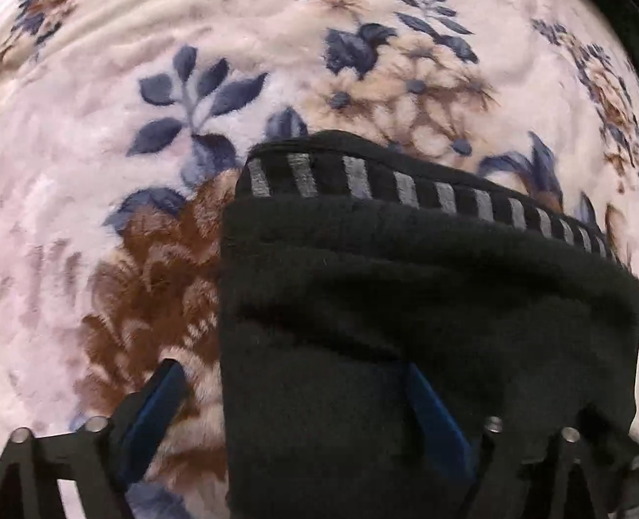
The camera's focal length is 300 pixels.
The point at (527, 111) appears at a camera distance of 22.7 cm.
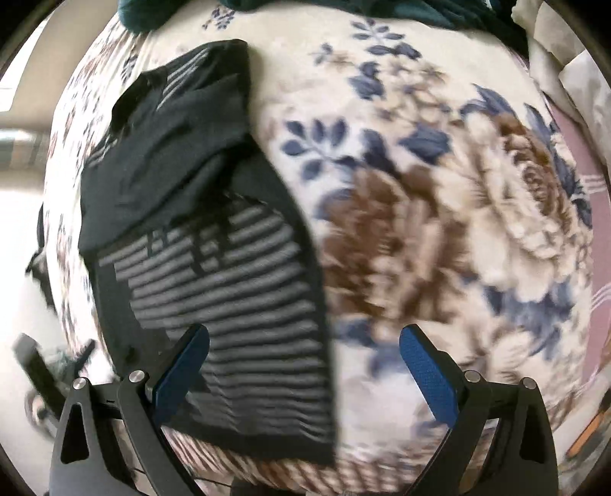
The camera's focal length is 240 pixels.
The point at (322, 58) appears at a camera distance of 19.6 cm.
